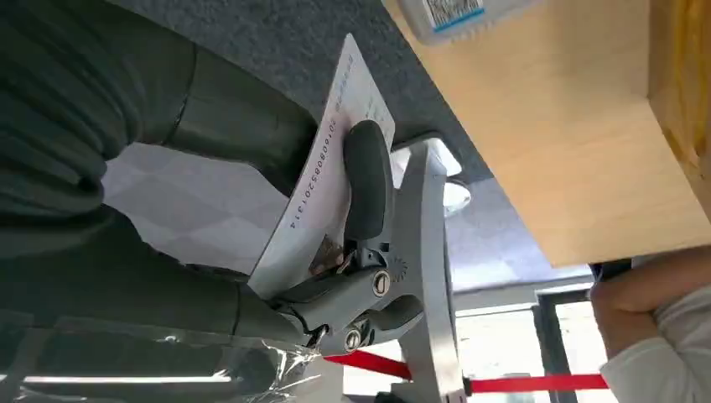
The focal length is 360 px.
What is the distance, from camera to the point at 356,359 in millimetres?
903

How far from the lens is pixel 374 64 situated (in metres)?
1.105

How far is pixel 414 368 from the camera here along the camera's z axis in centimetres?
105.4
